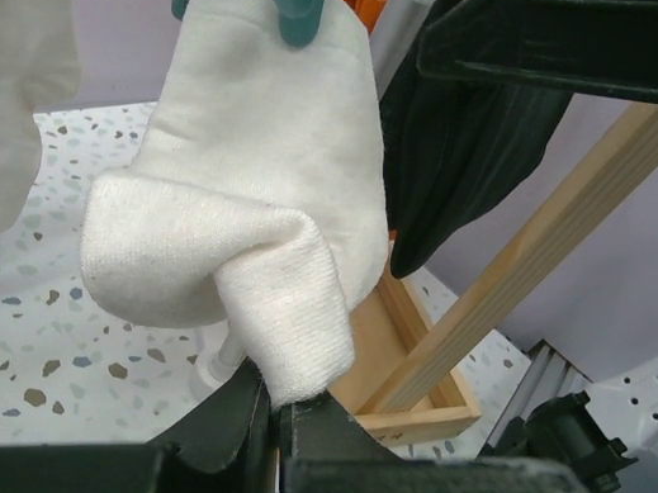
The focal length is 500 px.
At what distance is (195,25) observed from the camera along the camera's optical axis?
0.528ft

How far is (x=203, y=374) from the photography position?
0.45 meters

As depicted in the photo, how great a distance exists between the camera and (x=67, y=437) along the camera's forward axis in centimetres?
38.3

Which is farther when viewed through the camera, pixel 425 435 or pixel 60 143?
pixel 60 143

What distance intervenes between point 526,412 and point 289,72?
0.62m

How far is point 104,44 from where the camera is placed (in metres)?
0.71

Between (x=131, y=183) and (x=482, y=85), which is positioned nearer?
(x=131, y=183)

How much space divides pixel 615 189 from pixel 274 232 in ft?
0.96

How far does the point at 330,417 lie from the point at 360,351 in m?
0.52

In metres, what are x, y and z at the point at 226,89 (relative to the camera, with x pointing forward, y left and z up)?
(0.163, 0.034, 0.051)

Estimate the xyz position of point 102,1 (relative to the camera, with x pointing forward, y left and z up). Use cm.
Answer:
(66.6, 30.7, 33.0)

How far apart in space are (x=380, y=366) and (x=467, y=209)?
25.1 cm

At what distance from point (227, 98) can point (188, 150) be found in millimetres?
22

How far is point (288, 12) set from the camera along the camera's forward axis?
6.16 inches

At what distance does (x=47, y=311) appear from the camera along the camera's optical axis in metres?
0.46

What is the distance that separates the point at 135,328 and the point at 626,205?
2.038ft

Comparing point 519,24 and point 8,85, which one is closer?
point 519,24

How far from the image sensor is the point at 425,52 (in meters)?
0.17

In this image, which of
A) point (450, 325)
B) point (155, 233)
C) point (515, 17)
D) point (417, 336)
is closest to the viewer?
point (155, 233)

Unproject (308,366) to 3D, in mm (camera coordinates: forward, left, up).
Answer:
(99, 4, -24)

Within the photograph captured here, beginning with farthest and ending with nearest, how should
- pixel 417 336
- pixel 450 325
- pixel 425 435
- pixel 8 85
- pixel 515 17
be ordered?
pixel 417 336 → pixel 425 435 → pixel 450 325 → pixel 8 85 → pixel 515 17

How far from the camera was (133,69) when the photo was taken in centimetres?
77.5

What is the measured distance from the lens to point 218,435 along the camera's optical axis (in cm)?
7.7
